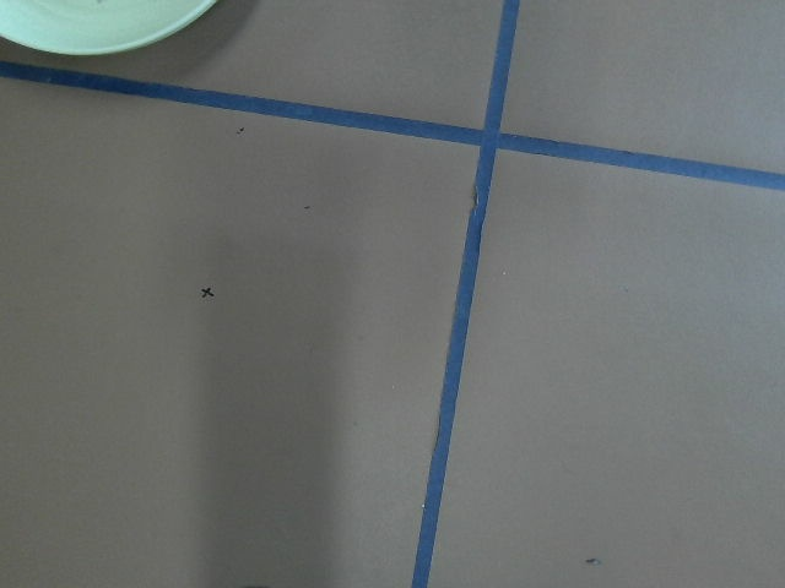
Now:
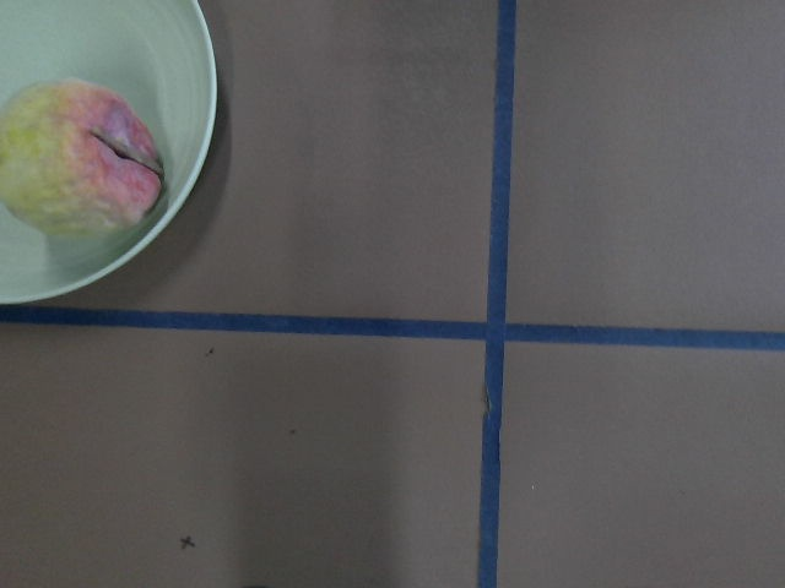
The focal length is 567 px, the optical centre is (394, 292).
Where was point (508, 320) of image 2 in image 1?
[502, 130]
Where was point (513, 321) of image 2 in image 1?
[506, 131]
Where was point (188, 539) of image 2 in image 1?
[208, 290]
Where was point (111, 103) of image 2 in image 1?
out of view
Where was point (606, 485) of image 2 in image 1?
[565, 278]
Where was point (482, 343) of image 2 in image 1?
[477, 148]
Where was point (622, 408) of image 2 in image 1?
[587, 215]
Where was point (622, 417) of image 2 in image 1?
[586, 222]
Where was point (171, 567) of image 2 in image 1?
[190, 311]
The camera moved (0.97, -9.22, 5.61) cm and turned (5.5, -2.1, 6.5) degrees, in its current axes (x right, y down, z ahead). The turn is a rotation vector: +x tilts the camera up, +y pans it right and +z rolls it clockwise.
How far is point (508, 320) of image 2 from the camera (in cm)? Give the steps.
Same point in image 1: (502, 130)
Lens distortion: small
Corrected for the turn = (502, 130) rotated by (-5.5, 2.1, -6.5) degrees = (505, 174)
Disparity in y = 174 - 320 = -146 px
Pixels from centre = 174 - 292 = -118 px
Depth = (focal length · move down - pixels from centre · move ahead) / disparity = (567 · (-9.22) - (-118) · 5.61) / (-146) = (-5227.74 - (-661.98)) / (-146) = -4565.76 / (-146) = 31.3 cm
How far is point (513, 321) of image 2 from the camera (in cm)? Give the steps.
Same point in image 1: (506, 131)
Lens distortion: small
Corrected for the turn = (506, 131) rotated by (-5.5, 2.1, -6.5) degrees = (509, 175)
Disparity in y = 175 - 321 = -146 px
Pixels from centre = 175 - 292 = -117 px
Depth = (focal length · move down - pixels from centre · move ahead) / disparity = (567 · (-9.22) - (-117) · 5.61) / (-146) = (-5227.74 - (-656.37)) / (-146) = -4571.37 / (-146) = 31.3 cm
